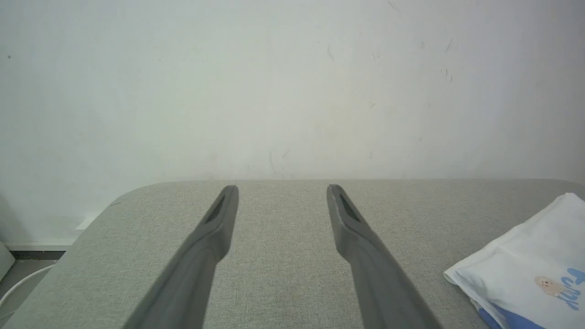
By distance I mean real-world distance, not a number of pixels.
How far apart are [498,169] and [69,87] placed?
1.12 m

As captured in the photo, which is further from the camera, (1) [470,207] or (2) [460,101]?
(2) [460,101]

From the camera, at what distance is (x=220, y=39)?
423 millimetres

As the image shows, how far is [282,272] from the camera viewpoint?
24.8 cm

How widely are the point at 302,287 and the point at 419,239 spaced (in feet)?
0.55

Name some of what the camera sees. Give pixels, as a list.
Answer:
- white cable [21,283]

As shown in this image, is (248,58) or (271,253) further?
(248,58)

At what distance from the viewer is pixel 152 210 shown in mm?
343

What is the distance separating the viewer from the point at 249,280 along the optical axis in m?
0.24

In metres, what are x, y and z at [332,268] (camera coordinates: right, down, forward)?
(0.046, 0.123, 0.251)

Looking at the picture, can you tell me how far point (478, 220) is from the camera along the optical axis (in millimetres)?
329

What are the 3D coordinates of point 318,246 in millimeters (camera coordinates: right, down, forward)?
(34, 108, 279)

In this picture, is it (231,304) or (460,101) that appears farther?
(460,101)

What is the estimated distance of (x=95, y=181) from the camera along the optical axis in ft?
1.81

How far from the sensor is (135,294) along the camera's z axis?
0.731 ft

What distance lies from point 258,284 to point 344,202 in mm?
188

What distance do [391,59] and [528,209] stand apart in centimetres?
37.0

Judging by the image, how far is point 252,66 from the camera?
1.489 feet
